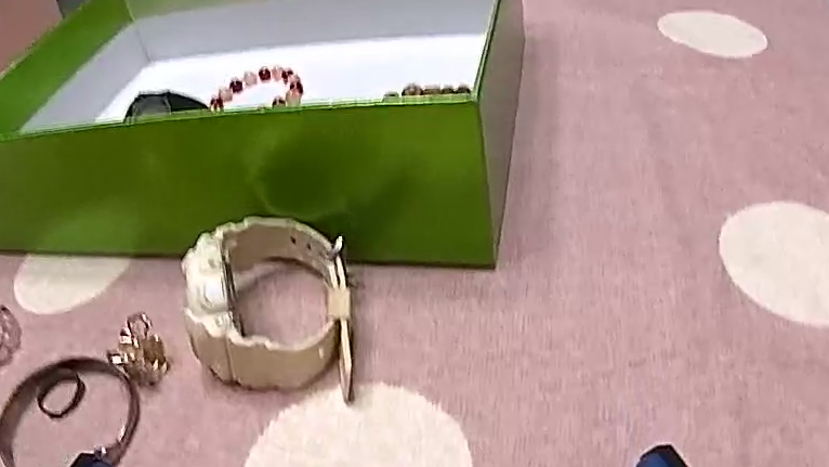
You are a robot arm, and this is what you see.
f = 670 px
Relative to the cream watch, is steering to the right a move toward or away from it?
away from
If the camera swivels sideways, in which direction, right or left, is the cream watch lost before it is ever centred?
right
